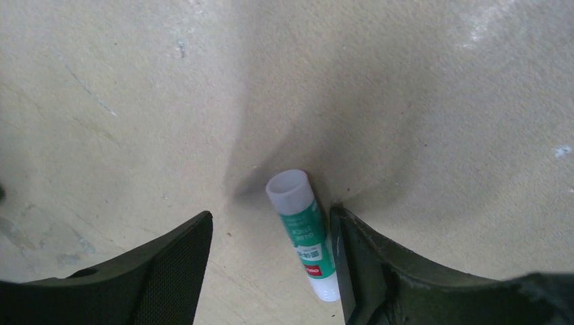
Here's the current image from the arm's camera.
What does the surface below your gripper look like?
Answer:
A plain beige-grey surface with pale scuff marks.
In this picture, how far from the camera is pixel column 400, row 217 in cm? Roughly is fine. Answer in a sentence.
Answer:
From where the picture was taken, pixel column 400, row 217 is about 15 centimetres away.
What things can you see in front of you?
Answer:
A green and white tube with a red patch, and two black gripper fingers.
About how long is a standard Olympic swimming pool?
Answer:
50 metres.
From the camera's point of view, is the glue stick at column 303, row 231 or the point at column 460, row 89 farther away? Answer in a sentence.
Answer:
Between the glue stick at column 303, row 231 and the point at column 460, row 89, the one that lies farther from the camera is the glue stick.
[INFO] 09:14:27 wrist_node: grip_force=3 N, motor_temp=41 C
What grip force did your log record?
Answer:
The log recorded a grip force of 3 N.
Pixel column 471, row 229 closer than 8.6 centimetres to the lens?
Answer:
no
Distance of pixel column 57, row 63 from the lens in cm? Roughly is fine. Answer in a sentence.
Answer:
The scene depth at pixel column 57, row 63 is 14 centimetres.
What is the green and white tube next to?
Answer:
Your right-hand black gripper finger.
